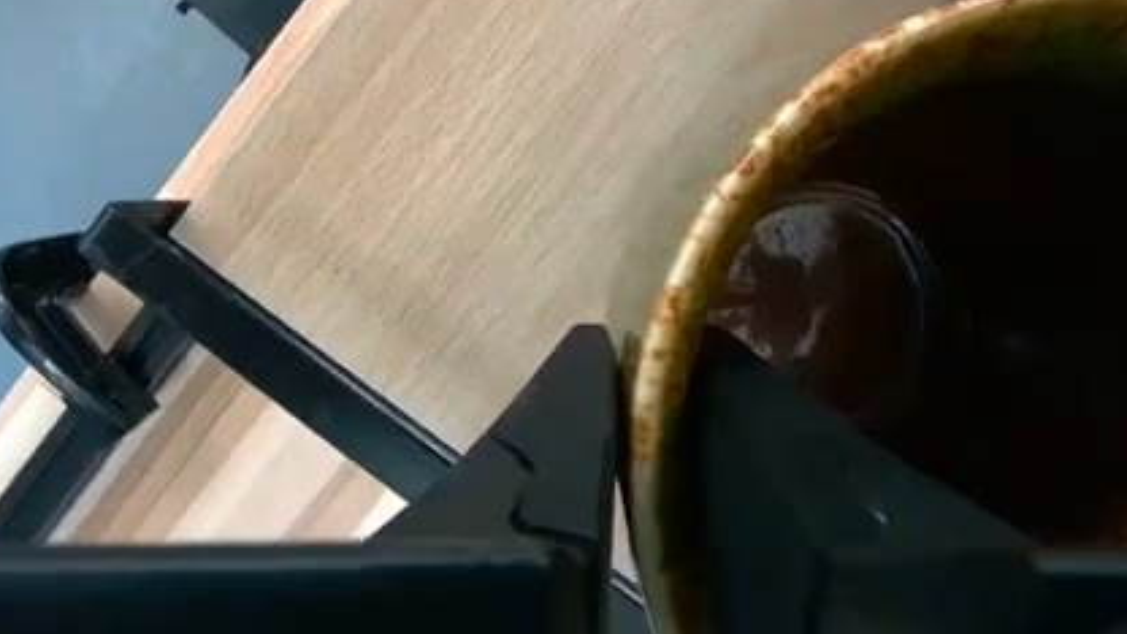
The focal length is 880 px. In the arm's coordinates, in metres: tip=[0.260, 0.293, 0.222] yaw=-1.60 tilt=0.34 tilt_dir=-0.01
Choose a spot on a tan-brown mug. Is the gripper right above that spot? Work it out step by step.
Tan-brown mug: pixel (1011, 293)
Going straight down, the gripper lands at: (663, 372)
Error right in the picture ≈ 0.070 m
Error up in the picture ≈ 0.005 m
Picture right, in the arm's axes = (cos(yaw), sin(yaw)) = (cos(-1.60), sin(-1.60)) = (-0.029, -1.000)
Picture up, in the arm's axes = (-sin(yaw), cos(yaw)) = (1.000, -0.029)
Move = error right × picture right + error up × picture up = 0.070 × (-0.029, -1.000) + 0.005 × (1.000, -0.029) = (0.003, -0.070) m
Goal = tip + move = (0.260, 0.293) + (0.003, -0.070) = (0.263, 0.223) m
Length of the move = √(0.003² + (-0.070)²) = 0.070 m
Lined up (within 0.02 m)? 0.070 ≥ 0.02, so no
